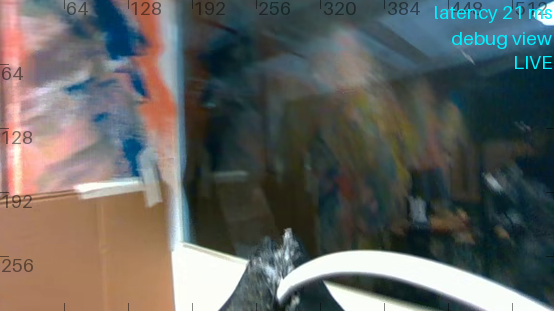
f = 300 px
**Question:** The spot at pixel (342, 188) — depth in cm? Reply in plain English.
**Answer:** 74.5 centimeters from the camera.

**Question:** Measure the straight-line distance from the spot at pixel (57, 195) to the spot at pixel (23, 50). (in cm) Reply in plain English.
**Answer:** Approximately 40.3 centimeters.

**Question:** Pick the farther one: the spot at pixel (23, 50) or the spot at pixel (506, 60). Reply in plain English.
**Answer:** The farther one is the spot at pixel (23, 50).

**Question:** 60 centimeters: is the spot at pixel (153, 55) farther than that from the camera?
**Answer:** Yes.

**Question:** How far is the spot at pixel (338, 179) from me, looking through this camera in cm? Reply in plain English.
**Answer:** It's roughly 75.2 centimeters from the lens.

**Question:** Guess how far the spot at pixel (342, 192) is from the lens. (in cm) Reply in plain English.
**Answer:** Roughly 74.5 centimeters from the viewpoint.

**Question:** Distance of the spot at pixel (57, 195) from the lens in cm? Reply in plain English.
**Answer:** Maybe 83.4 centimeters.

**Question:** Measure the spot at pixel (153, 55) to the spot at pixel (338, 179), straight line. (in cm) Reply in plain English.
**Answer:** Close to 76.1 centimeters.

